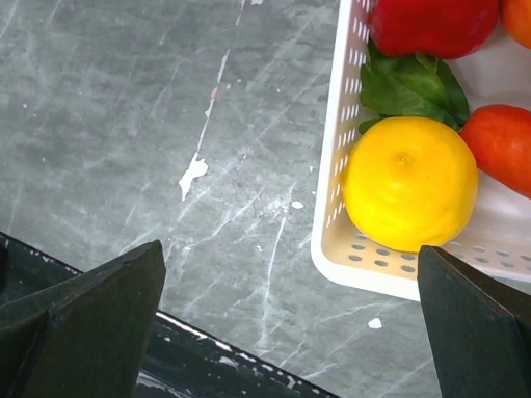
1. The white perforated basket at (528, 245) or the lemon at (412, 167): which one is nearer the camera? Tell me briefly.
The nearer one is the lemon.
2. How far off is the red pepper at (436, 0) from whoever took this picture? Tell me briefly.
Around 0.204 m.
3. Tell me how wide the lemon at (412, 167) is. Tell me briefly.
0.071 m or so.
